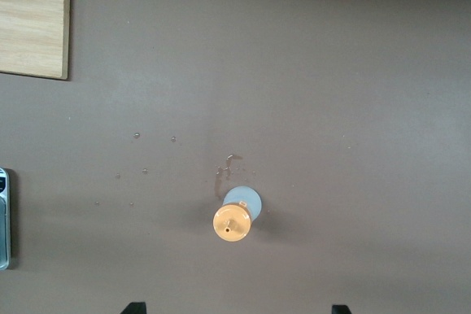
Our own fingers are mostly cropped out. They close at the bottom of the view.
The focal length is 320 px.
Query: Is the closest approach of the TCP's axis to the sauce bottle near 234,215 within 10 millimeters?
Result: No.
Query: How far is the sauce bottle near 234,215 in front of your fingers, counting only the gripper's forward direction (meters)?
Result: 0.277 meters.
